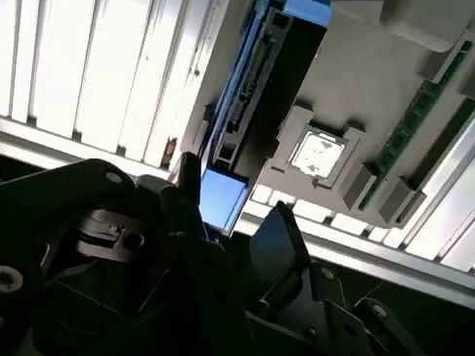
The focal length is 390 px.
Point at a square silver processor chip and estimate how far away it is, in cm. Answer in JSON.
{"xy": [318, 153], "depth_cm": 30.9}
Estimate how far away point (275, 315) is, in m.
0.119
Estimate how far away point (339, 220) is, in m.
0.361
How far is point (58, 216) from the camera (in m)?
0.088
